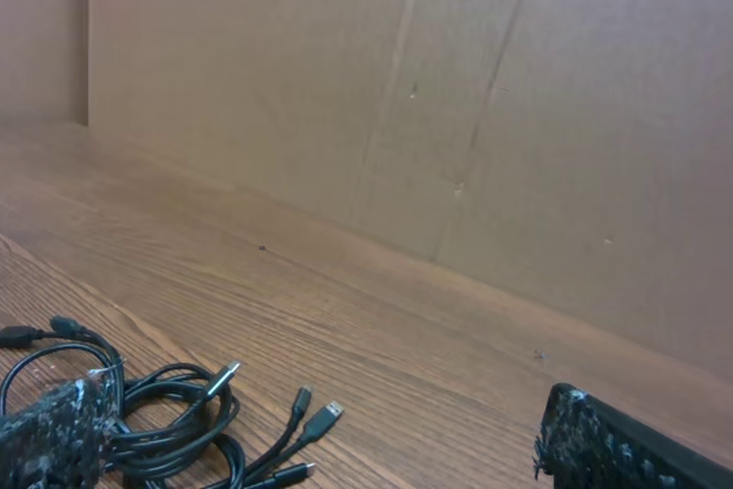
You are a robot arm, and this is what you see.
the black plug located at (14, 337) forward offset from the gripper tips along the gripper's axis (centimetres):
21.2
lateral gap from the gripper to the black plug located at (14, 337) (centimetres):
left 25.5
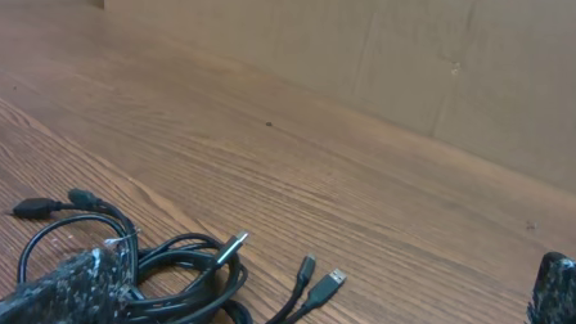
the black plug located at (34, 208) forward offset from the gripper tips along the gripper's axis (centimetres):
21.2
lateral gap from the gripper to the black plug located at (34, 208) (centimetres):
left 25.5
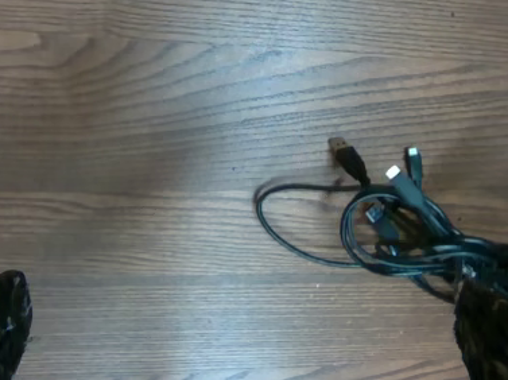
the black plug located at (346, 155) forward offset from the gripper tips along the gripper's axis (centimetres):
26.5
lateral gap from the gripper to the black plug located at (346, 155) (centimetres):
right 8.3
